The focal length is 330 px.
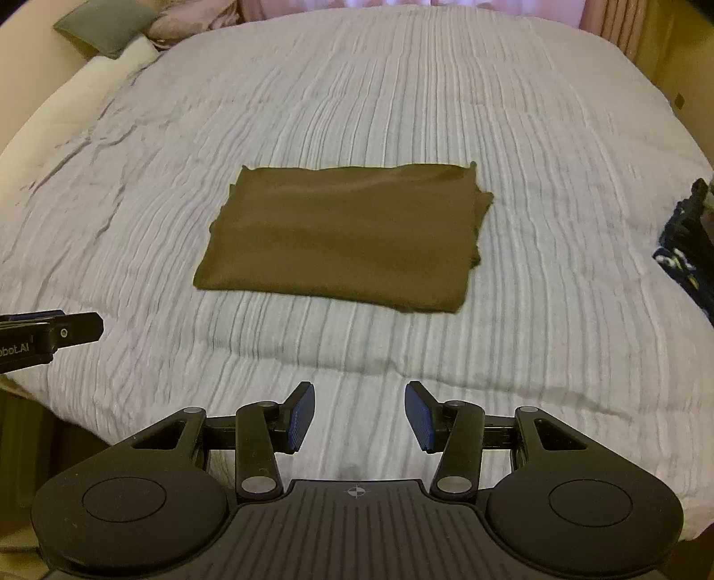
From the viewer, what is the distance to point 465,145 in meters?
0.49

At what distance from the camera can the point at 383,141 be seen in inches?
20.43

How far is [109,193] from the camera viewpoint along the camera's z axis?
1.909 feet

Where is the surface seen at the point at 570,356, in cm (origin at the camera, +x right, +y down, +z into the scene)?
(25.1, 5.6, 32.6)

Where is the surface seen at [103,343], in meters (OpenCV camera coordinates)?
(-0.393, 0.055, 0.417)

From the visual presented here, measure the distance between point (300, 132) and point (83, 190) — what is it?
0.56 meters

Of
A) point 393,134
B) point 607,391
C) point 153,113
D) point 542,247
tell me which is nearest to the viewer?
point 607,391

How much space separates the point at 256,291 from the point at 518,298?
32.2cm

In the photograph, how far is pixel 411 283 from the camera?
389 mm

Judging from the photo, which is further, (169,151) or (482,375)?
(169,151)

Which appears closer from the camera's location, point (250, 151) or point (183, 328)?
point (183, 328)

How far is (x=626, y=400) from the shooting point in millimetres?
294

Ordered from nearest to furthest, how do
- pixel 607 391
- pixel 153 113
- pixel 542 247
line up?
pixel 607 391, pixel 542 247, pixel 153 113

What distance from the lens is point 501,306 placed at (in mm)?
364

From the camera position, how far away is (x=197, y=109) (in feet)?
2.22

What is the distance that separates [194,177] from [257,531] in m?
0.65

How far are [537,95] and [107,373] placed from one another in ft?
3.18

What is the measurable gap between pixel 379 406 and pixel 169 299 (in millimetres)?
329

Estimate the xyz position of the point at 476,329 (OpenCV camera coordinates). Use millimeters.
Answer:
(137, 23, 357)

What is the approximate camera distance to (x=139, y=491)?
0.05 metres

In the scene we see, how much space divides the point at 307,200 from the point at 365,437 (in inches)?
12.90

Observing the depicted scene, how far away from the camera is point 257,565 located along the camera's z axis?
38mm
